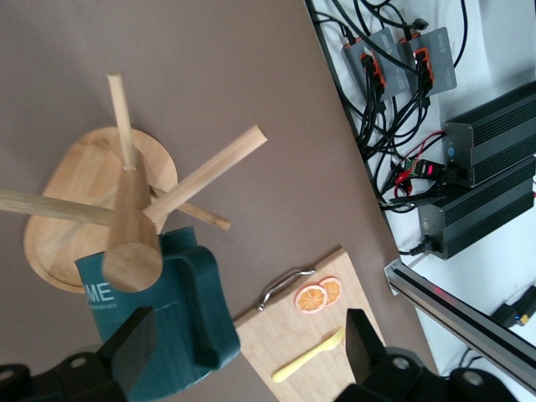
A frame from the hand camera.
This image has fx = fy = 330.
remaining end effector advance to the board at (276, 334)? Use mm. 370 millimetres
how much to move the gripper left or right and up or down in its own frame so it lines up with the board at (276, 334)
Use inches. right by 0.8 inches, then down by 7.5 inches
